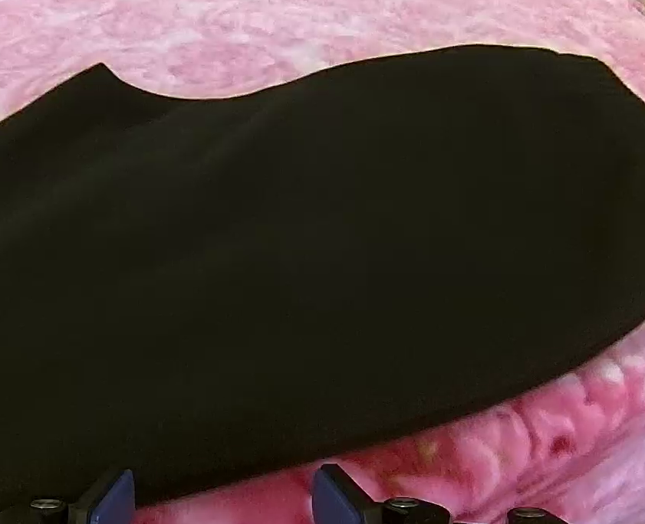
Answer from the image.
estimated depth of pixel column 554, row 246 = 240 mm
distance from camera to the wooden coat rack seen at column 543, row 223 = can't see any wooden coat rack
camera depth of the black garment seen at column 141, row 268 = 205 mm
less depth (pixel column 147, row 120 vs pixel column 479, row 310) = pixel column 479, row 310
